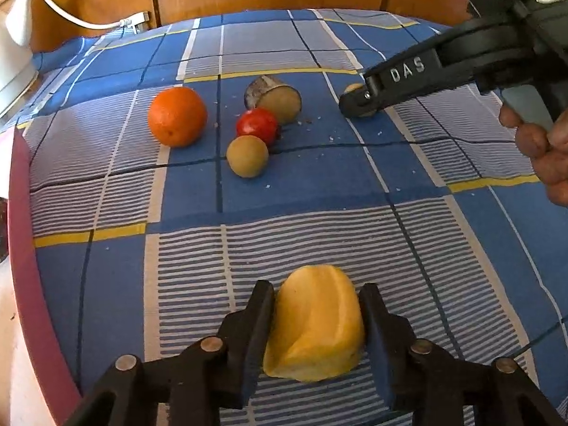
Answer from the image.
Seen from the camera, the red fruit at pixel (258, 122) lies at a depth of 0.166 m.
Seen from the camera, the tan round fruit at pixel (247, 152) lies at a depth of 0.152 m.
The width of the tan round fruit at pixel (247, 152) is 0.023 m.
